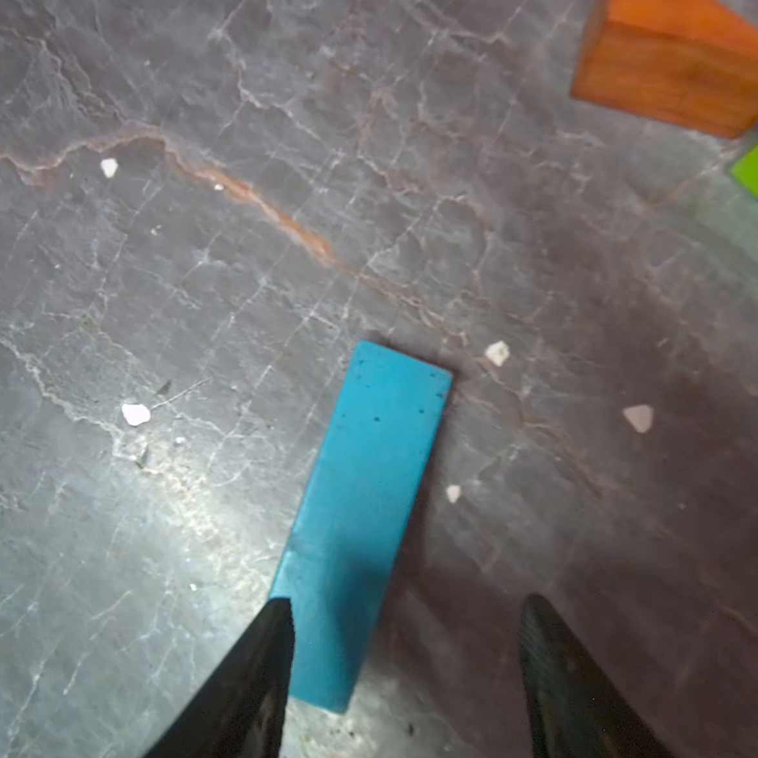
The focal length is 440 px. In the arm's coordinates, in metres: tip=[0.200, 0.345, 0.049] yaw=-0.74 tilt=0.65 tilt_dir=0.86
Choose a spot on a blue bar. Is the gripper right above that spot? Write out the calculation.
Blue bar: pixel (365, 485)
Spot straight below the gripper: (406, 586)
Error right in the picture ≈ -0.011 m
Error up in the picture ≈ 0.027 m
Picture right, in the arm's axes = (cos(yaw), sin(yaw)) = (cos(-0.74), sin(-0.74)) = (0.738, -0.674)
Picture up, in the arm's axes = (-sin(yaw), cos(yaw)) = (0.674, 0.738)
Move = error right · picture right + error up · picture up = -0.011 · (0.738, -0.674) + 0.027 · (0.674, 0.738) = (0.010, 0.027) m
Goal = tip + move = (0.200, 0.345) + (0.010, 0.027) = (0.210, 0.372) m
Length of the move = √(0.010² + 0.027²) = 0.029 m
Lined up (within 0.02 m)? 0.029 ≥ 0.02, so no
